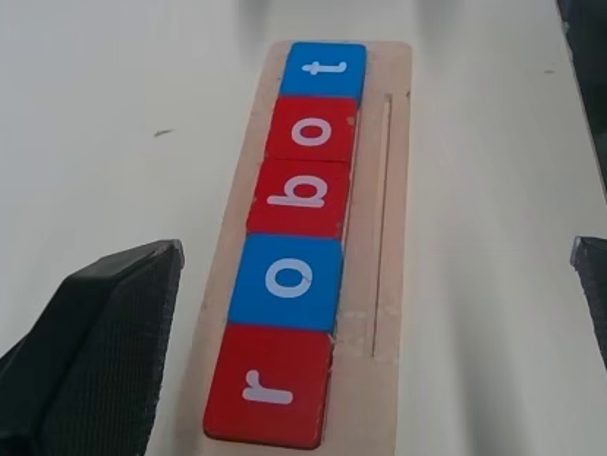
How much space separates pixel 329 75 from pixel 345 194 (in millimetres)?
54

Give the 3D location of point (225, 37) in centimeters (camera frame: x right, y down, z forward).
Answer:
(-3.3, -8.1, 24.5)

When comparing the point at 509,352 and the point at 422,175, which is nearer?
the point at 509,352

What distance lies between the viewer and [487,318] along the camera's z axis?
16.4cm

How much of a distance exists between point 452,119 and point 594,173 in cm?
5.2

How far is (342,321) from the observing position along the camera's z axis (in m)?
0.159

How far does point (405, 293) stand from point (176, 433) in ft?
0.240

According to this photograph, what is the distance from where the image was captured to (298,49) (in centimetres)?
21.9

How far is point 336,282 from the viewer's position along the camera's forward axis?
6.32 inches

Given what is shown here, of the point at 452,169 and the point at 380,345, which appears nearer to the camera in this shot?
the point at 380,345

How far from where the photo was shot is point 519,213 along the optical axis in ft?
0.599

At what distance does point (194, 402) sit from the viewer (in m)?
0.157

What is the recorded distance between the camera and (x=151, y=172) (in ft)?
0.680

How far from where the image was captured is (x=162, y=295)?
9.5 centimetres

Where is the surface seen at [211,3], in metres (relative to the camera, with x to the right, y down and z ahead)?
(-0.041, -0.101, 0.259)

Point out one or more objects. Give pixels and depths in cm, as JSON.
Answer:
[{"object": "wooden tray", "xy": [370, 431], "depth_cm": 14.4}]

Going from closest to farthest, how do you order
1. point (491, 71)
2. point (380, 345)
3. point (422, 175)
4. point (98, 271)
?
point (98, 271) < point (380, 345) < point (422, 175) < point (491, 71)

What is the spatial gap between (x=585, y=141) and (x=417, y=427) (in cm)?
11.7
